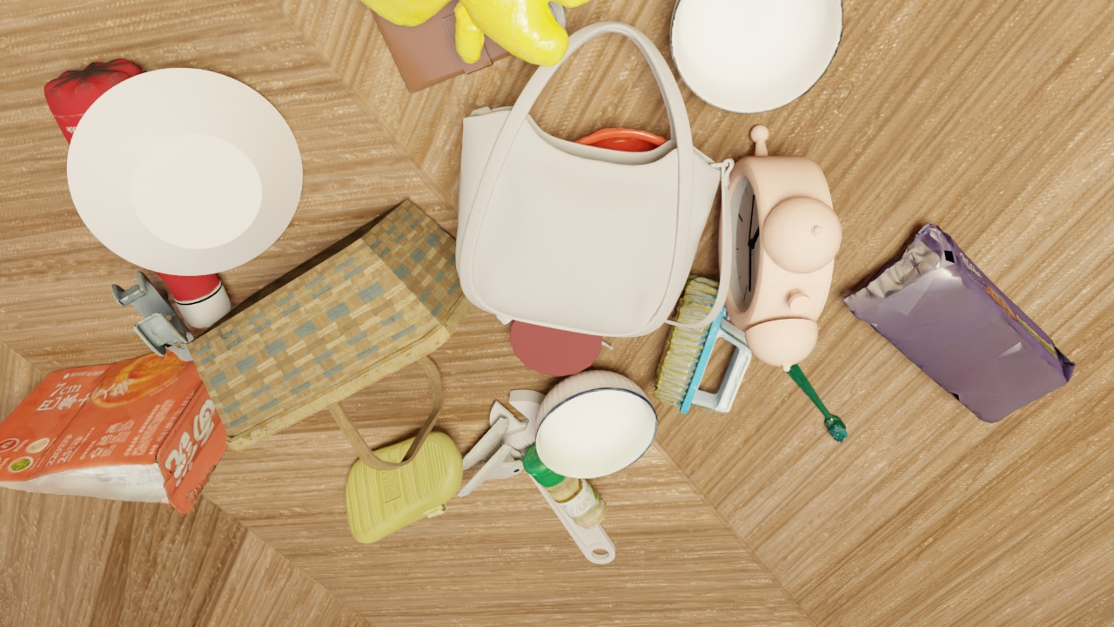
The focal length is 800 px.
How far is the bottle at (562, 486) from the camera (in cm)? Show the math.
Edges: (526, 449), (601, 521)
Actual size across the view ≈ 10.8 cm
Size in the image = √((601 - 526)² + (521 - 449)²) = 104 px
Distance = focal length × actual size / size in the image = 800 × 10.8 / 104 = 83.1 cm
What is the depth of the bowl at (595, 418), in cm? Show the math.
Edges: (535, 424), (657, 424)
Actual size across the view ≈ 11.7 cm
Size in the image = 657 - 535 = 122 px
Distance = focal length × actual size / size in the image = 800 × 11.7 / 122 = 76.7 cm
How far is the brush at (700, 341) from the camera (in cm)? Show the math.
Edges: (718, 281), (676, 407)
Actual size across the view ≈ 11.9 cm
Size in the image = √((718 - 676)² + (407 - 281)²) = 133 px
Distance = focal length × actual size / size in the image = 800 × 11.9 / 133 = 71.6 cm
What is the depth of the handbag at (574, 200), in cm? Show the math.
Edges: (603, 21), (603, 337)
Actual size across the view ≈ 23.4 cm
Size in the image = 337 - 21 = 316 px
Distance = focal length × actual size / size in the image = 800 × 23.4 / 316 = 59.2 cm
